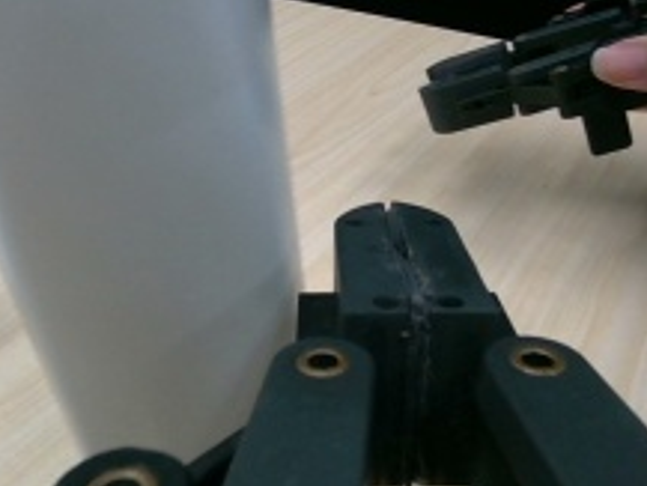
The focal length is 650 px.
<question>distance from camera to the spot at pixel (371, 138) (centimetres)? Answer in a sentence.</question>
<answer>The scene depth at the spot at pixel (371, 138) is 38.5 cm.</answer>
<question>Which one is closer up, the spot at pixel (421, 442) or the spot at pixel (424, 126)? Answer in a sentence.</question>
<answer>Comparing the spot at pixel (421, 442) with the spot at pixel (424, 126), the nearer to the camera is the spot at pixel (421, 442).</answer>
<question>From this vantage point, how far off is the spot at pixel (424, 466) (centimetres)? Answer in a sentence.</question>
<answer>The camera's distance to the spot at pixel (424, 466) comes out to 8.7 cm.</answer>
